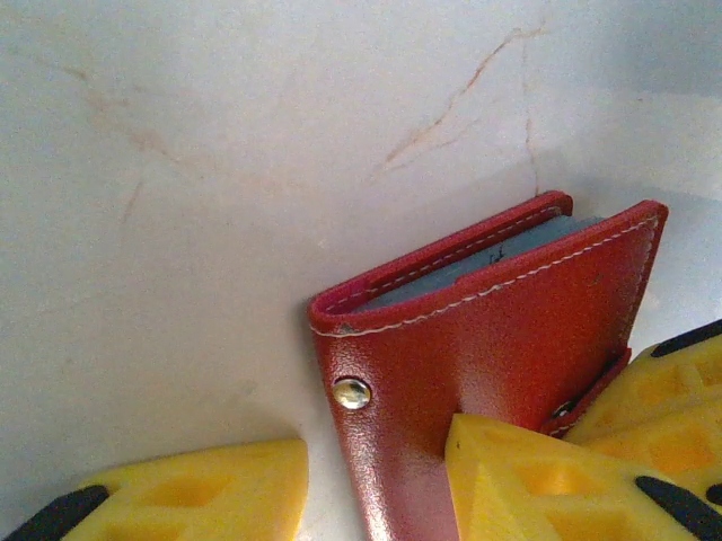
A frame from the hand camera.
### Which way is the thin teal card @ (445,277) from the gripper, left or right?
right

